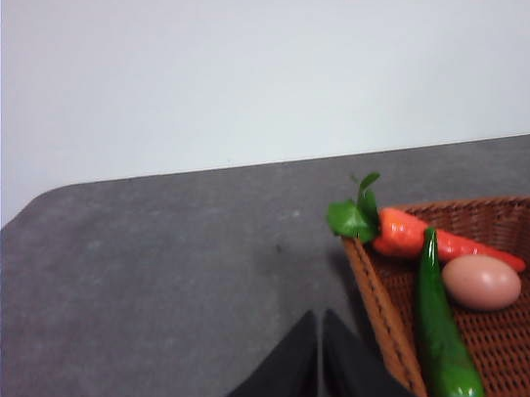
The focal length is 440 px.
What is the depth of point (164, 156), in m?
0.708
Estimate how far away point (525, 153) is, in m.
0.734
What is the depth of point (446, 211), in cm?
43.1
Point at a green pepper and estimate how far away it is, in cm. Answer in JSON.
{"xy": [453, 381], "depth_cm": 26.2}
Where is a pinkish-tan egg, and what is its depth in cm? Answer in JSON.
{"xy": [479, 281], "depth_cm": 34.4}
